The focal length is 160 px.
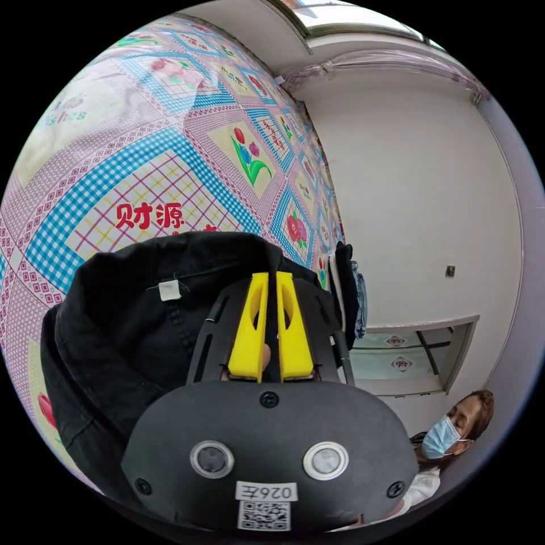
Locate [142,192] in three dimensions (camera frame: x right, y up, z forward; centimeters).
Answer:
(-13.8, 8.8, 11.7)

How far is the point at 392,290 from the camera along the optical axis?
1086 mm

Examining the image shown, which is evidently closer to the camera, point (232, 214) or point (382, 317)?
point (232, 214)

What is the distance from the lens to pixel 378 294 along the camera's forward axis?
1148 mm

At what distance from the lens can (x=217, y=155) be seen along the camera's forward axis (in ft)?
0.68

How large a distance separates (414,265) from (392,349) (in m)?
1.87

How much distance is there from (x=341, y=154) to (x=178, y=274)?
57.61 inches

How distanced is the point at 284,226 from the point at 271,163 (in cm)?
17.8

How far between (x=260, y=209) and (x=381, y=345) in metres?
3.00

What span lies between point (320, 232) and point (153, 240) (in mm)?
662

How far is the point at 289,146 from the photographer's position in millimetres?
513

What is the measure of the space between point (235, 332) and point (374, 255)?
1.31m

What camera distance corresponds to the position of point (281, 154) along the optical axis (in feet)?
1.41

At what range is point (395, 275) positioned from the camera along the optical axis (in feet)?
3.44

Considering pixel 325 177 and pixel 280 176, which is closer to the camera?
pixel 280 176

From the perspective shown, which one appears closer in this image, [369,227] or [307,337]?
[307,337]

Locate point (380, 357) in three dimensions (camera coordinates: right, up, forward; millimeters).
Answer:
(1653, -1256, 1993)

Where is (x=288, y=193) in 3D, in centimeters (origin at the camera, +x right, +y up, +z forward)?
(4.0, 25.0, 43.7)

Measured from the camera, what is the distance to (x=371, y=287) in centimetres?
116.6

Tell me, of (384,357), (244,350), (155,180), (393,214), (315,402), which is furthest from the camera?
(384,357)

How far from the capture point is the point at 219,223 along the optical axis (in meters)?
0.21

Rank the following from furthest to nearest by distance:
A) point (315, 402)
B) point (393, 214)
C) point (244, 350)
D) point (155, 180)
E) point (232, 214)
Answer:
point (393, 214) → point (232, 214) → point (155, 180) → point (244, 350) → point (315, 402)

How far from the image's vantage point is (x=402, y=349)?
6.409 feet
